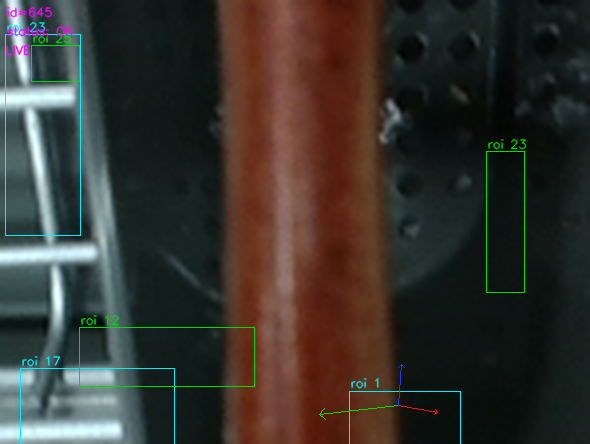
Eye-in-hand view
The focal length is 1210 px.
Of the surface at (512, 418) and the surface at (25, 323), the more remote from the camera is the surface at (25, 323).
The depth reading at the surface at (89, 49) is 3.8 in.
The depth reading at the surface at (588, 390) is 5.8 in.
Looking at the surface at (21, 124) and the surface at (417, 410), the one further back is the surface at (21, 124).
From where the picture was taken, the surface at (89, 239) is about 9.0 in away.
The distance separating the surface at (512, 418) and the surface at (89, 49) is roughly 3.8 in.
